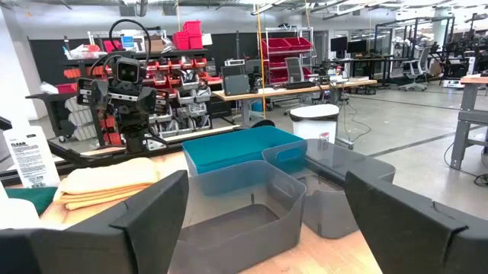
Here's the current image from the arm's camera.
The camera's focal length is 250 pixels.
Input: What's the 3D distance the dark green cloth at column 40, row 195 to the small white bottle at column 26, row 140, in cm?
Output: 12.4 cm.
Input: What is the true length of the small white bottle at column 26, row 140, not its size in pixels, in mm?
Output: 153 mm.
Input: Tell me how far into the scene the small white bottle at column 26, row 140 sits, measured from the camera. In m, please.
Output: 0.530 m.
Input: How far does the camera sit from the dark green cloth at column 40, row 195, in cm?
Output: 51.8 cm.
